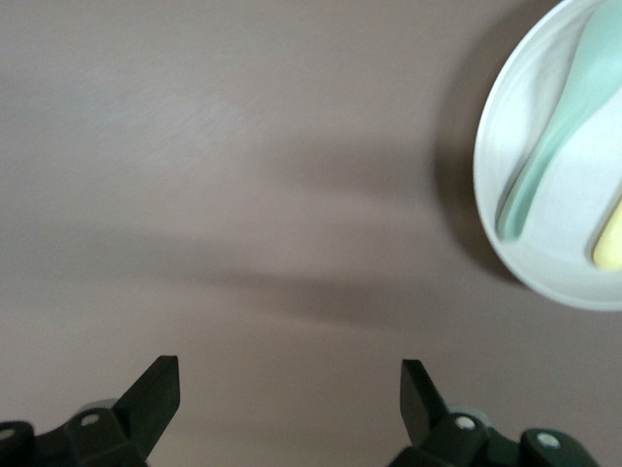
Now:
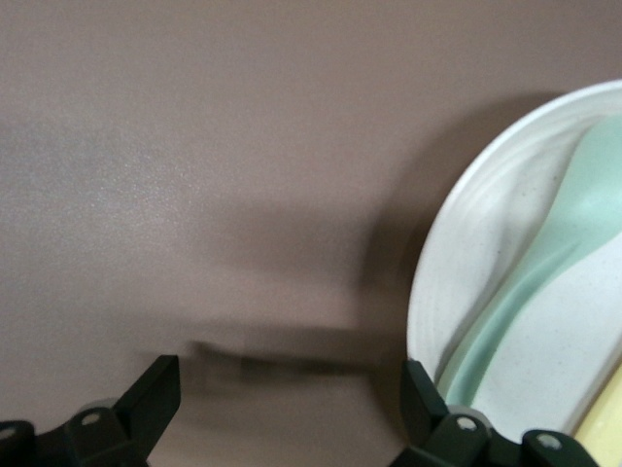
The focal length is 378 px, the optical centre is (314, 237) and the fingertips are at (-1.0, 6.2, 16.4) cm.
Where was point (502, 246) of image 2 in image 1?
[533, 118]
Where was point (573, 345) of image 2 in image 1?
[593, 180]
